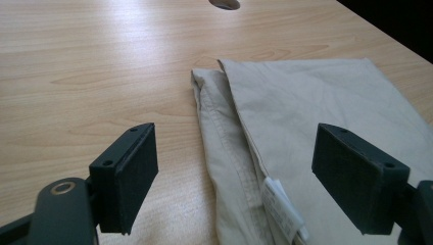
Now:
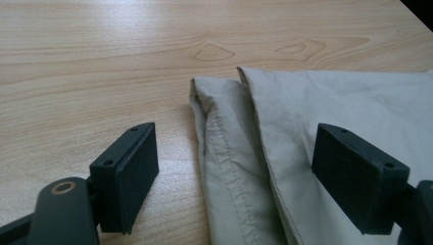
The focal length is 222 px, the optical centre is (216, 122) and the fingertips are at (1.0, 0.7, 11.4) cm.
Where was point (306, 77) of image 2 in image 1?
[263, 64]
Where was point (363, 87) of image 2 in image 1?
[303, 68]
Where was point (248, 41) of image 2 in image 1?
[231, 53]
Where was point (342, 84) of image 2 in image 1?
[289, 67]
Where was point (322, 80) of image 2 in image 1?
[274, 65]
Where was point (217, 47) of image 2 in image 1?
[209, 58]
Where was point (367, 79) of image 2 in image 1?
[306, 63]
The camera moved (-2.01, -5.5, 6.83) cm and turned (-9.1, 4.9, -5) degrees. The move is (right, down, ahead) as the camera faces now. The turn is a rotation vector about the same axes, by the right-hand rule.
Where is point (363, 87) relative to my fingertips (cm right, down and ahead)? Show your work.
In image 1: (303, 68)
Lens distortion: small
Corrected for the turn = (303, 68) rotated by (9.1, -4.9, 5) degrees = (291, 39)
Parallax in x = 291 - 363 = -72 px
Pixels from centre = 291 - 216 = 75 px
Depth = (focal length · move right - pixels from centre · move ahead) / parallax = (222 · (-2.01) - 75 · 6.83) / (-72) = (-446.22 - 512.25) / (-72) = -958.47 / (-72) = 13.3 cm
Right of the camera = (x - centre x) · depth / focal length = (363 - 216) · 13.3 / 222 = 8.8 cm
Down from the camera = (y - centre y) · depth / focal length = (87 - 122) · 13.3 / 222 = -2.1 cm
Offset = (right, down, depth) - fingertips = (8.8, -2.1, 13.3) - (1.0, 0.7, 11.4) = (7.8, -2.8, 1.9) cm
Between the fingers? no
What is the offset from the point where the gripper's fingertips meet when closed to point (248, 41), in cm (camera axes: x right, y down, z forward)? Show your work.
In image 1: (231, 53)
Lens distortion: small
Corrected for the turn = (231, 53) rotated by (9.1, -4.9, 5) degrees = (220, 13)
Parallax in x = 220 - 248 = -28 px
Pixels from centre = 220 - 216 = 4 px
Depth = (focal length · move right - pixels from centre · move ahead) / parallax = (222 · (-2.01) - 4 · 6.83) / (-28) = (-446.22 - 27.32) / (-28) = -473.54 / (-28) = 16.9 cm
Right of the camera = (x - centre x) · depth / focal length = (248 - 216) · 16.9 / 222 = 2.4 cm
Down from the camera = (y - centre y) · depth / focal length = (41 - 122) · 16.9 / 222 = -6.2 cm
Offset = (right, down, depth) - fingertips = (2.4, -6.2, 16.9) - (1.0, 0.7, 11.4) = (1.4, -6.9, 5.5) cm
Between the fingers? no
